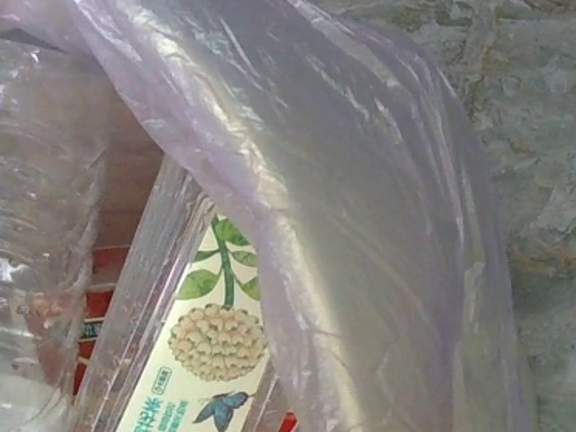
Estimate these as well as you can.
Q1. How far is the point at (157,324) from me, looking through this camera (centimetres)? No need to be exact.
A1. 16cm

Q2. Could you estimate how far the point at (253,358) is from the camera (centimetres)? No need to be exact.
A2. 16cm

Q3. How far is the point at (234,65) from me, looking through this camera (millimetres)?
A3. 99mm

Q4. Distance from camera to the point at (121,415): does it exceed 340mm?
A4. No

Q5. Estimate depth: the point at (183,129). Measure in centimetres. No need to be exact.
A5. 10cm

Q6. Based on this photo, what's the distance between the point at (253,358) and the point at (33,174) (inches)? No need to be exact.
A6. 3in

